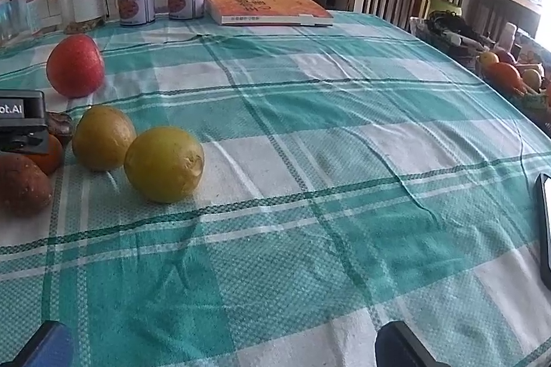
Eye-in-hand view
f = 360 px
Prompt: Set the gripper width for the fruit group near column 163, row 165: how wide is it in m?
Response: My estimate is 0.049 m.

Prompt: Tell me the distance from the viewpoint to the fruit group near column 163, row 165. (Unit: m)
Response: It's roughly 0.213 m from the lens.

